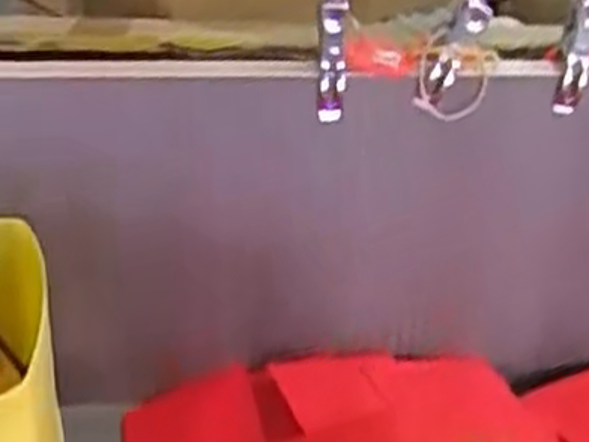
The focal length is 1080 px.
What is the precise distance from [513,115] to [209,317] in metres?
0.211

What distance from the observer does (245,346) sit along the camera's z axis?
24.93 inches

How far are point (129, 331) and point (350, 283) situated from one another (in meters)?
0.132

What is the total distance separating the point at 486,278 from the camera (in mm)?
595

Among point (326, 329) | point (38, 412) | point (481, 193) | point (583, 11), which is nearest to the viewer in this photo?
point (38, 412)

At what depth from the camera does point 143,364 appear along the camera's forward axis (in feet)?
2.089

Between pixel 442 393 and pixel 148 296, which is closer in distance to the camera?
pixel 442 393

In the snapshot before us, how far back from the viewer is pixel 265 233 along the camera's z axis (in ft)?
1.947

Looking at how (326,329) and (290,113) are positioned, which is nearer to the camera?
(290,113)

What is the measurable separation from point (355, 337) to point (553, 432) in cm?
13.1

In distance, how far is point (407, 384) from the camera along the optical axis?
553 millimetres

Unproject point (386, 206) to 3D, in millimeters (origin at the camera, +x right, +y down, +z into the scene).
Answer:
(49, -8, 575)

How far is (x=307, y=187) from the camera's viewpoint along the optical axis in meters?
0.571

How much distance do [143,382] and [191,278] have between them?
75 millimetres

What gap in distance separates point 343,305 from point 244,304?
57 millimetres

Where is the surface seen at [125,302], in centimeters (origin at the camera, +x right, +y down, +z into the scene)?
(-9.7, 4.7, 62.1)

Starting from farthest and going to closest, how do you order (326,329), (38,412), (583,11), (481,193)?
(326,329)
(481,193)
(583,11)
(38,412)

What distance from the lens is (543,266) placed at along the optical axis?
58.9cm

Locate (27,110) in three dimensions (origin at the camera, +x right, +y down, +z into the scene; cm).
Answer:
(-13.4, -5.5, 54.1)

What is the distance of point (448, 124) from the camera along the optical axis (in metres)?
0.540

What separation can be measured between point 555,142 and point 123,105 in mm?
219

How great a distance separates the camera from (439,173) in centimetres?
56.0

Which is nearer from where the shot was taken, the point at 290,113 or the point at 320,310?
the point at 290,113
